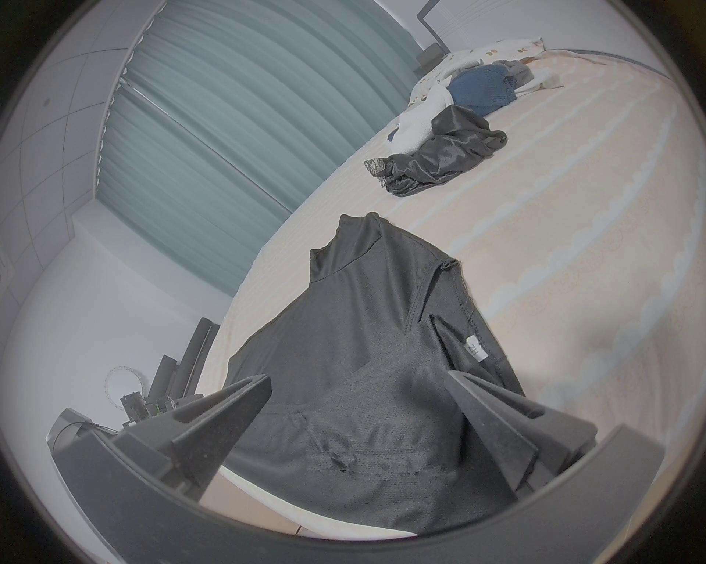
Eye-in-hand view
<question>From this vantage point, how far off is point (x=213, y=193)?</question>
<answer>about 145.3 centimeters</answer>
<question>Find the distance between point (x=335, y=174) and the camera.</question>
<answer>about 102.2 centimeters</answer>
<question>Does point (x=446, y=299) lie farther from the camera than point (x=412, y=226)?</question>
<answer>no</answer>
